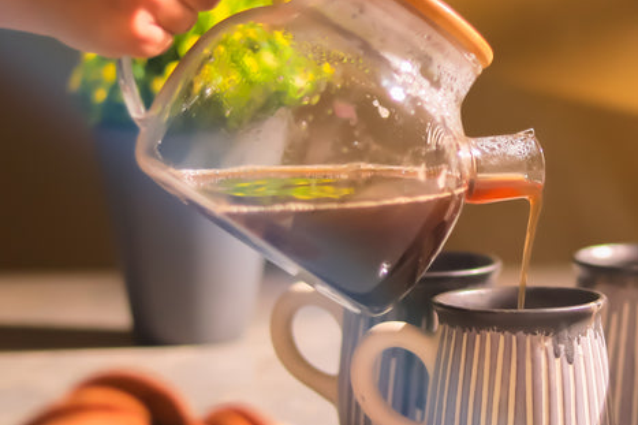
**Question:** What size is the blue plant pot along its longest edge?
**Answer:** 16.8 cm

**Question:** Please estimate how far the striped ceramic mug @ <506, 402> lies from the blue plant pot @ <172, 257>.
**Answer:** 50.6 cm

